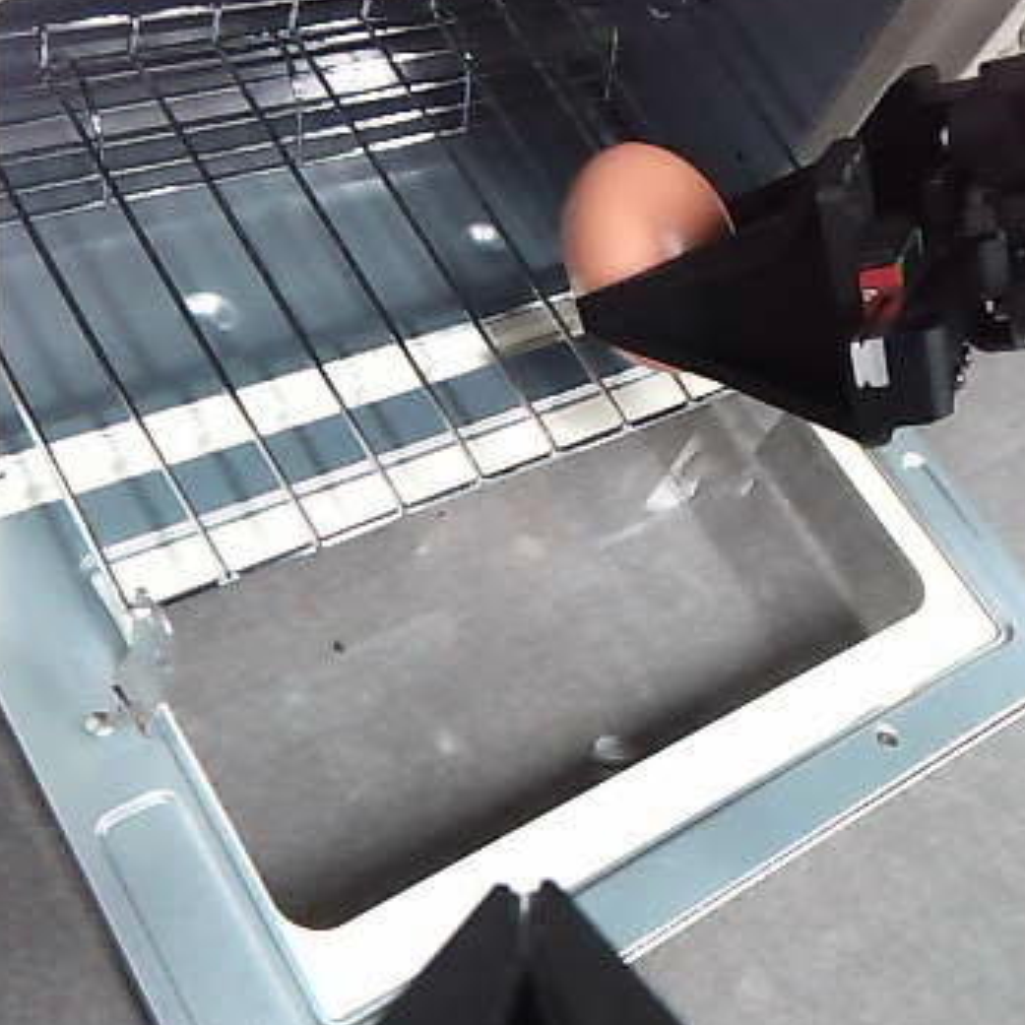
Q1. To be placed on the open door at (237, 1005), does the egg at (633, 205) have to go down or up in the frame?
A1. Down

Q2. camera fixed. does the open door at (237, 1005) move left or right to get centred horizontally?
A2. Right

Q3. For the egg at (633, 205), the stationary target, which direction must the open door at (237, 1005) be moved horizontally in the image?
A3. Right

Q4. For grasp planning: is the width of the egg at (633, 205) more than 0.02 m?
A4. Yes

